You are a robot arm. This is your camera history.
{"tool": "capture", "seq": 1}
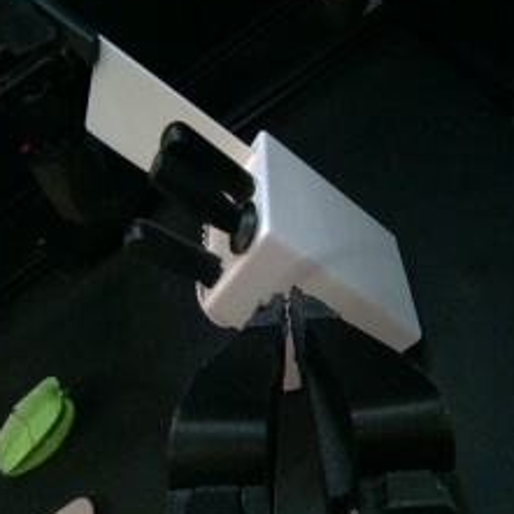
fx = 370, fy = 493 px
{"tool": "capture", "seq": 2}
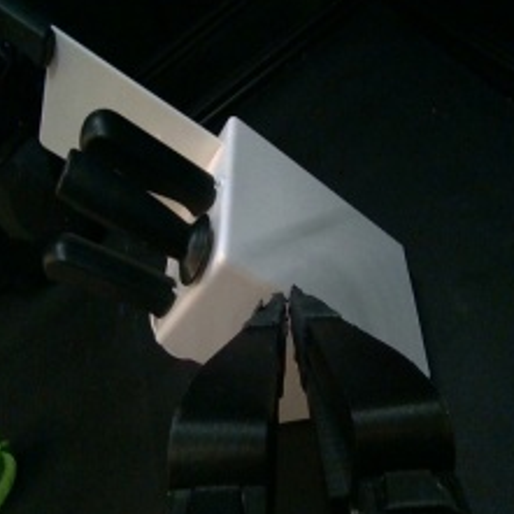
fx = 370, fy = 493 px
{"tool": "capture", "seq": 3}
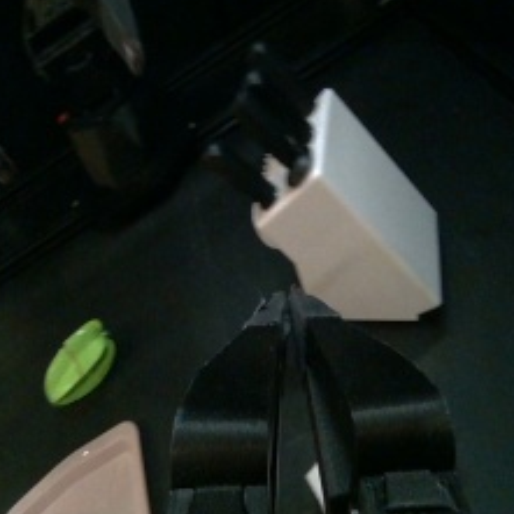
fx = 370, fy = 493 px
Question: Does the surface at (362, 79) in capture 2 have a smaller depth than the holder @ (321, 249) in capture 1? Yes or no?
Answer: no

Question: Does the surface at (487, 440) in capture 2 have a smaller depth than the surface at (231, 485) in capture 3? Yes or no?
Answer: no

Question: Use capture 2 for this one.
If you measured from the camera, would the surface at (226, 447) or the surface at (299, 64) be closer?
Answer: the surface at (226, 447)

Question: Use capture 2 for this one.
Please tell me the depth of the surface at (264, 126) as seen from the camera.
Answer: around 40.6cm

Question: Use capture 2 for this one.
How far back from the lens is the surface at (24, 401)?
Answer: around 34.7cm

